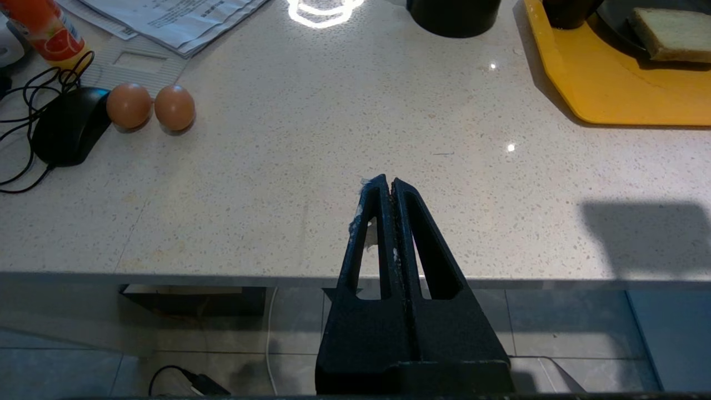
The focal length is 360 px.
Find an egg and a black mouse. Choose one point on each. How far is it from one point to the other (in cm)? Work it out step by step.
Egg: at (174, 99), depth ≈ 42.3 cm
Black mouse: at (73, 123), depth ≈ 42.8 cm
Difference across the image ≈ 13.0 cm
Depth difference = 42.8 - 42.3 = 0.5 cm
Distance = sqrt(difference across the image^2 + depth difference^2) = sqrt(13.0^2 + 0.5^2) = 13.0 cm
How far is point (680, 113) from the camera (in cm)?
46.9
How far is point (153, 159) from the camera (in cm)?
42.6
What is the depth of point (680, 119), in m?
0.462
